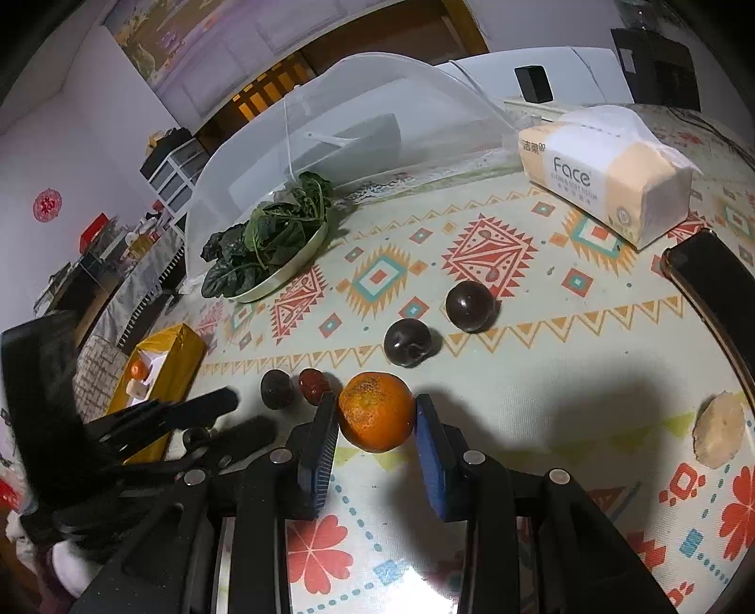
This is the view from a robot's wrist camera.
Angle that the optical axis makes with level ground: 40°
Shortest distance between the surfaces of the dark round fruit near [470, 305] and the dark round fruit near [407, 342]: 1.4 centimeters
